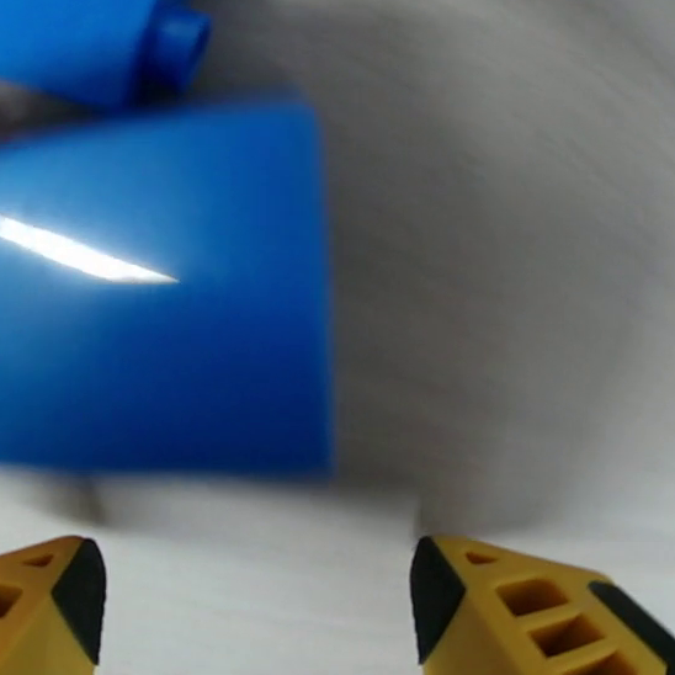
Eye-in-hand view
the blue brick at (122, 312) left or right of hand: Left.
